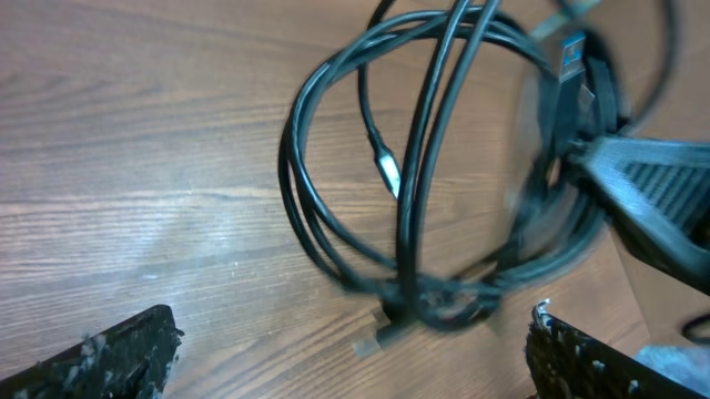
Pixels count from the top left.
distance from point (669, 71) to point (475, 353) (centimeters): 75.9
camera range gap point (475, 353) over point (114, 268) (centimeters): 20.4
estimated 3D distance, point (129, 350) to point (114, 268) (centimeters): 29.7
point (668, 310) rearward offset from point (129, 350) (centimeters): 73.3
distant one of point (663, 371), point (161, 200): point (663, 371)
